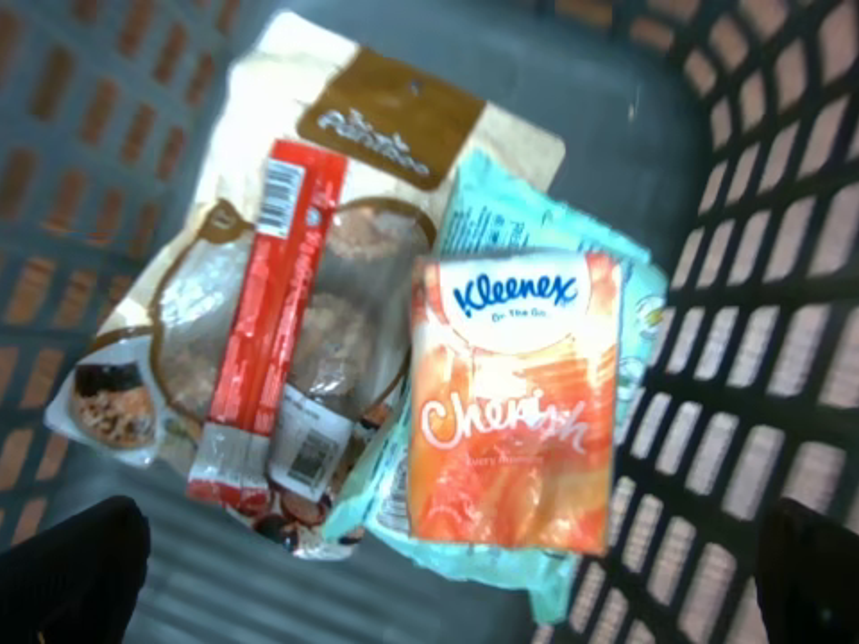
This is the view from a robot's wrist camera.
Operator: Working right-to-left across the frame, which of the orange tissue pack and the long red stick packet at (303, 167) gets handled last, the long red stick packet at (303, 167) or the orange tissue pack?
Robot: the long red stick packet
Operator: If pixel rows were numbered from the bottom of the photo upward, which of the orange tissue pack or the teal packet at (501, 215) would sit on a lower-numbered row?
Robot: the orange tissue pack
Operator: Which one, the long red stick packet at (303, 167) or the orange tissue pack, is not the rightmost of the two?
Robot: the long red stick packet
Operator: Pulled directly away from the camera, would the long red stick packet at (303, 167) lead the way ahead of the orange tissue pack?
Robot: yes
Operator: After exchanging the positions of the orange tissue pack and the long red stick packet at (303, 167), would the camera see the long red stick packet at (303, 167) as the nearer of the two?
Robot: yes
